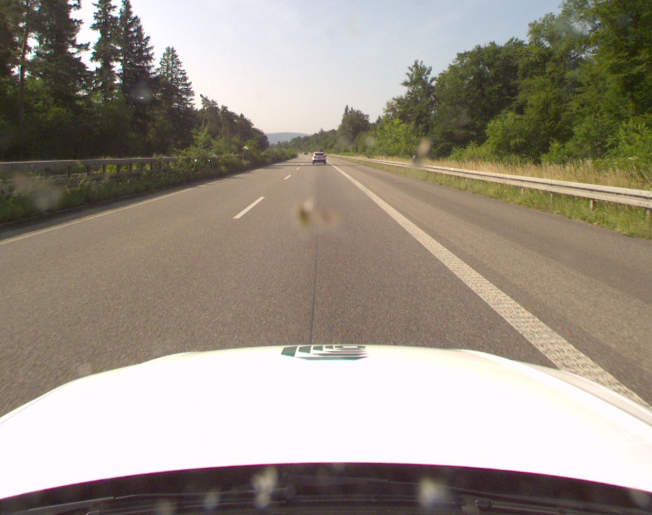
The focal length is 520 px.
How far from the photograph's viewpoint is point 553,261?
7.34m

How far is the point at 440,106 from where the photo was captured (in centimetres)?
6884

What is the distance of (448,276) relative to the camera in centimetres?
657

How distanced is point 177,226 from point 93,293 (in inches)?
208

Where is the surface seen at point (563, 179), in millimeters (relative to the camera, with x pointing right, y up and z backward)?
(6499, 2145, -14156)

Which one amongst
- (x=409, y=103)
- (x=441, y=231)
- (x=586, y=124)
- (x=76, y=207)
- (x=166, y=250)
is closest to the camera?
(x=166, y=250)

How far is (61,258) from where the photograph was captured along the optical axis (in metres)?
7.88

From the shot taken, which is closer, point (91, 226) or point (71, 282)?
point (71, 282)

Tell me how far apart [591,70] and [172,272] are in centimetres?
5774

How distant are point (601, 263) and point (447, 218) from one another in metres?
4.95

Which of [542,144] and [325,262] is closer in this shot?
[325,262]

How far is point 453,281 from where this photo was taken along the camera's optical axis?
625 cm

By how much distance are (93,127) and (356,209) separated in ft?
213

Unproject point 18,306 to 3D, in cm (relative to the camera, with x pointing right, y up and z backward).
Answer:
(-316, -47, -545)

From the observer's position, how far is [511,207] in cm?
1431

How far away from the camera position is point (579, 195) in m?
12.1

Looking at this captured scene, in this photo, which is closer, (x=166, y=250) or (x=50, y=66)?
(x=166, y=250)

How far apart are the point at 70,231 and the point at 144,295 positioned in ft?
19.2

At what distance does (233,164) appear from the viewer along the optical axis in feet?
132

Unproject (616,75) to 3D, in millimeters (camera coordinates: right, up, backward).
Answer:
(23379, 14395, -39876)

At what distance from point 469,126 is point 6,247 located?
67333mm

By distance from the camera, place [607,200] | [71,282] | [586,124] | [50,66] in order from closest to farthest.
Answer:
[71,282] → [607,200] → [586,124] → [50,66]

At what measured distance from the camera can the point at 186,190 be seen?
22418 mm
